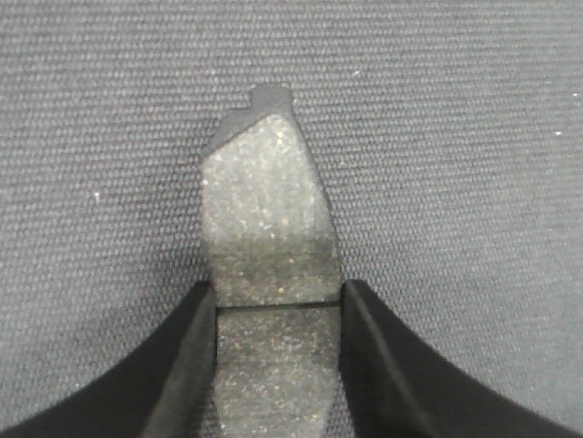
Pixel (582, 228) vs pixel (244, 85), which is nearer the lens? pixel (244, 85)
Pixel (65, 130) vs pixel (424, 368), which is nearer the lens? pixel (424, 368)
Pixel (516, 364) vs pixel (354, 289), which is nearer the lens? pixel (354, 289)
